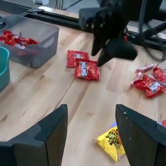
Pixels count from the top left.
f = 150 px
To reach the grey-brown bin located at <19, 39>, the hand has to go left.
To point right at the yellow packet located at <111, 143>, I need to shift 4.7 cm to the right and 13.0 cm down.
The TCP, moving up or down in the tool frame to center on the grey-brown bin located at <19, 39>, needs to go 2.8 cm up.
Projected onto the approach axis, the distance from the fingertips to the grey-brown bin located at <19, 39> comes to 40.0 cm.
